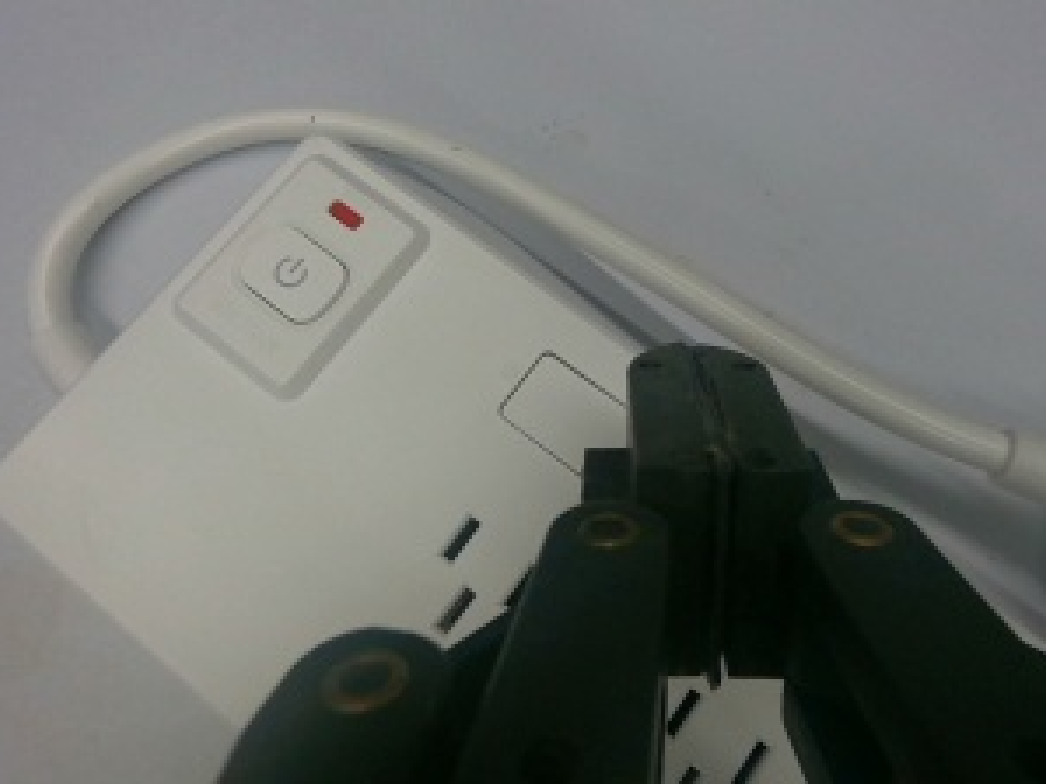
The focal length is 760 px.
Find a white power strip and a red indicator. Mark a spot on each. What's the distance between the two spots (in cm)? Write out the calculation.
White power strip: at (295, 477), depth ~ 12.3 cm
Red indicator: at (341, 211), depth ~ 13.2 cm
Gap in the image plane ~ 4.5 cm
Depth gap = 13.2 - 12.3 = 0.9 cm
Distance = sqrt(gap in the image plane**2 + depth gap**2) = sqrt(4.5**2 + 0.9**2) = 4.6 cm
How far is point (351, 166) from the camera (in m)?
0.14
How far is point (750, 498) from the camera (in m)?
0.08
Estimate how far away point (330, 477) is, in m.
0.12
